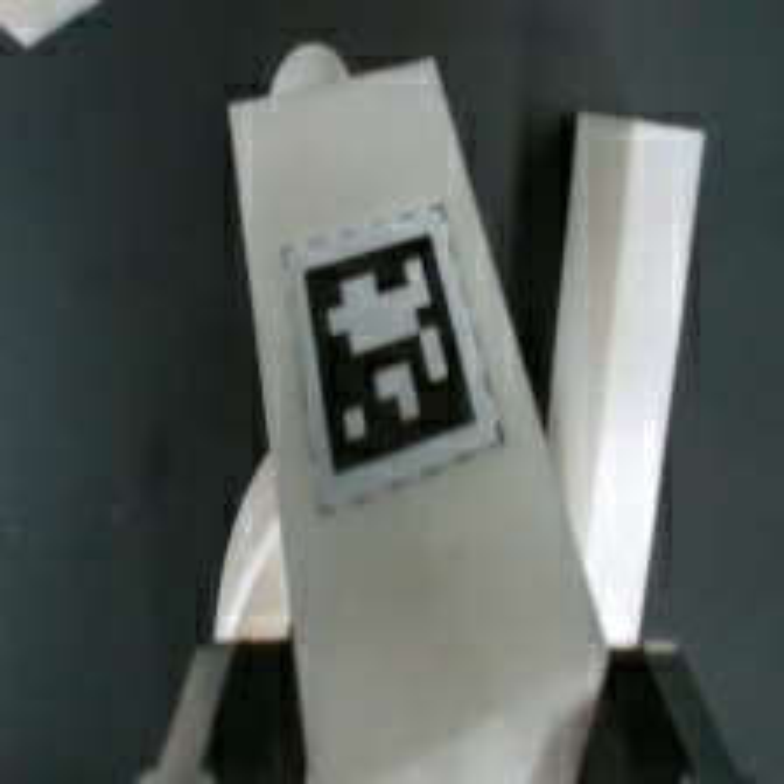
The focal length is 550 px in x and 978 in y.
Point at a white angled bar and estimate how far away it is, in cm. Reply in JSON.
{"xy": [635, 183], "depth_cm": 14.5}
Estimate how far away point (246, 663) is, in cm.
7.6
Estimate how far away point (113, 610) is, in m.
0.17
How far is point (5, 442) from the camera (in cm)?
15.5
